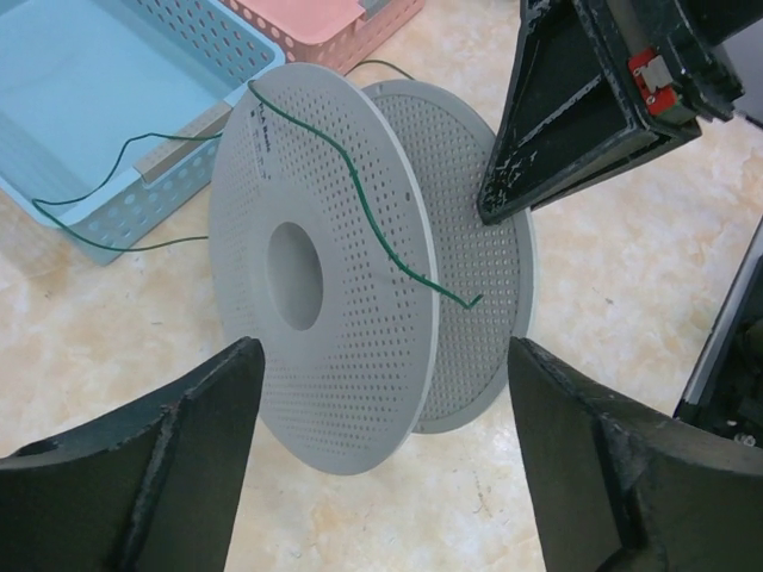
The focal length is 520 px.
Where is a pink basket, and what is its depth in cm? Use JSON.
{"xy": [326, 32], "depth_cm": 40.2}
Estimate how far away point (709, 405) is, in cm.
40.0
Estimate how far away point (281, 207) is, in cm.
25.1
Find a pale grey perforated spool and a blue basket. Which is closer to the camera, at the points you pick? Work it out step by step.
Pale grey perforated spool: at (445, 136), depth ≈ 24.8 cm
Blue basket: at (41, 78), depth ≈ 45.1 cm
Compare the depths: 24.8 < 45.1
Closer: pale grey perforated spool
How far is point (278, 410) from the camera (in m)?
0.274
